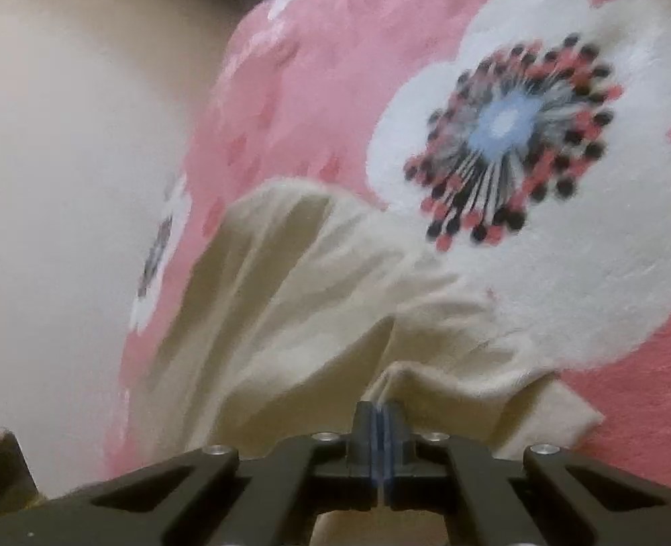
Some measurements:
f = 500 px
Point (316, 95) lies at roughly 452 mm from the camera.
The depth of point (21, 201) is 1168 mm.
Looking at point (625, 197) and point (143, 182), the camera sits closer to point (625, 197).
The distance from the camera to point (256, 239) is 300 mm.
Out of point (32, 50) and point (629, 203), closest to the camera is point (629, 203).
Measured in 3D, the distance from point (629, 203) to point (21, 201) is 1404 mm.
